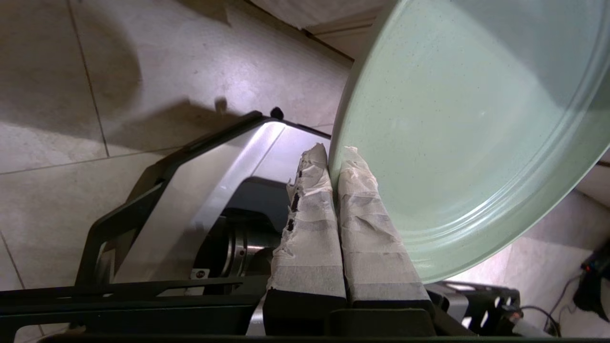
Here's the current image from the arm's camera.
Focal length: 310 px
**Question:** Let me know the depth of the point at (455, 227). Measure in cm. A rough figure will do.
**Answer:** around 20 cm

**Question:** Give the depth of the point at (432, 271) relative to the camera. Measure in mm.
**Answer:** around 191 mm

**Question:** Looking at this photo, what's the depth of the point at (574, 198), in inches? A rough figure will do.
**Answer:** around 65 in

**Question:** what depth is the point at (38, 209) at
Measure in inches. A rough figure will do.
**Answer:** around 20 in

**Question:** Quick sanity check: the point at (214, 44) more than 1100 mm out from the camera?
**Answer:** no

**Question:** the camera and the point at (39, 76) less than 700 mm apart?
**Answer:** yes

